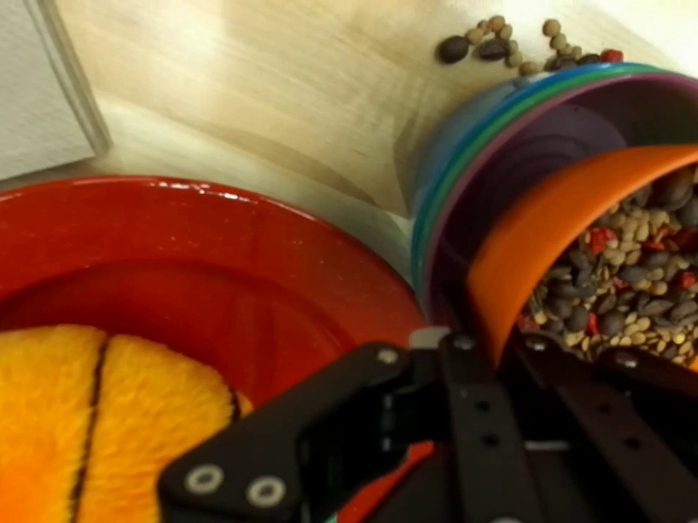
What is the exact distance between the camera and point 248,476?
3.35 inches

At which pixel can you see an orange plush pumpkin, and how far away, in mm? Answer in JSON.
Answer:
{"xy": [26, 407], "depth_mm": 152}

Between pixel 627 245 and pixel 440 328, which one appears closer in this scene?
pixel 440 328

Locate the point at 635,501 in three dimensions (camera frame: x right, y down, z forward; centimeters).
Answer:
(4.0, 3.4, 7.2)

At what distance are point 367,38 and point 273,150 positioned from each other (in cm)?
5.2

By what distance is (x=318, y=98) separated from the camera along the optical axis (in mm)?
193

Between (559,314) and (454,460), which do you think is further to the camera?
(559,314)

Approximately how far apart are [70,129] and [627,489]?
180 millimetres

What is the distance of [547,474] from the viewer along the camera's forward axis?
0.284ft

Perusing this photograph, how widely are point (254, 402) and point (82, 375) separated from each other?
0.104 metres

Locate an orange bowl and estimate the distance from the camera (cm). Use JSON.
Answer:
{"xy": [534, 229], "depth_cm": 13.6}

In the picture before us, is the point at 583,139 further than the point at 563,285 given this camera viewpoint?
Yes

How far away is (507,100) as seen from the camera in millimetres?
160

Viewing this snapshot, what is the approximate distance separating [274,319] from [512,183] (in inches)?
4.50

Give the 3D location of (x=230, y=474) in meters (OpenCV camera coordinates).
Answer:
(-0.019, 0.034, 0.085)

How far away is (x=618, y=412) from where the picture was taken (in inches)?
3.64

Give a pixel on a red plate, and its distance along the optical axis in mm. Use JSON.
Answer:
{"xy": [200, 217], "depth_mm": 185}

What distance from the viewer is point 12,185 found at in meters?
0.188

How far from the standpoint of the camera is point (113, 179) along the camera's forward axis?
0.172m

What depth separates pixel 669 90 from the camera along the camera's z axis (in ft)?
0.517
